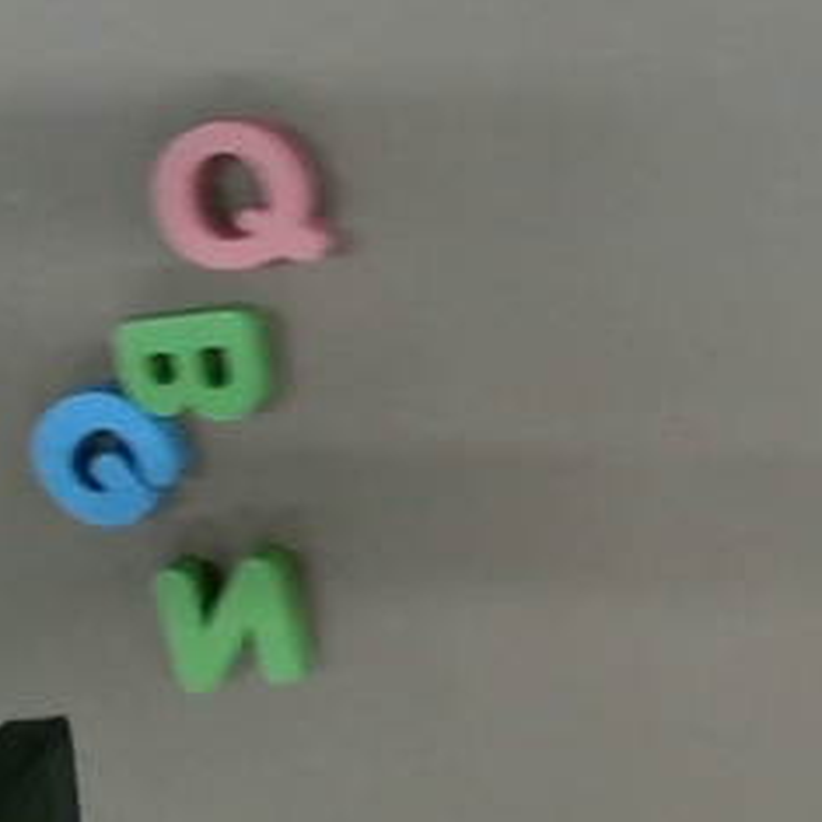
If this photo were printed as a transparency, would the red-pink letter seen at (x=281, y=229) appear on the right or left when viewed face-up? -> left
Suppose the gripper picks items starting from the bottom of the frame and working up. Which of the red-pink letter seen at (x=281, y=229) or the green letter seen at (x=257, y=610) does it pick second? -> the red-pink letter
